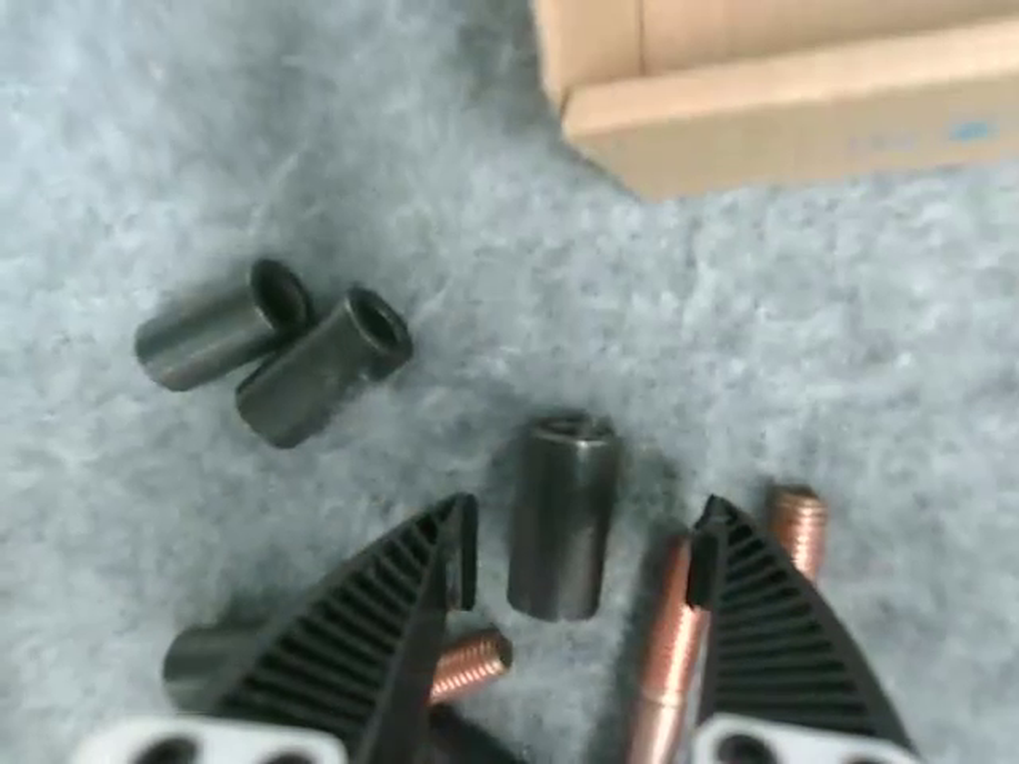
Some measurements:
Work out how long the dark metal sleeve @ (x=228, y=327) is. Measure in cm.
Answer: roughly 4.1 cm
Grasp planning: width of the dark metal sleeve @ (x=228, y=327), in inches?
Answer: roughly 0.7 in
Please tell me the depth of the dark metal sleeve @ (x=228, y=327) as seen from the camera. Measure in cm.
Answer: roughly 15.5 cm
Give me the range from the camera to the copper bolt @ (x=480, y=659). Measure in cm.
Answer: roughly 15.0 cm
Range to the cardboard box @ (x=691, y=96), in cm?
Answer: roughly 8.6 cm
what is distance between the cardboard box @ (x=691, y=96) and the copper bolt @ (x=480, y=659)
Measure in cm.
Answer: roughly 11.6 cm
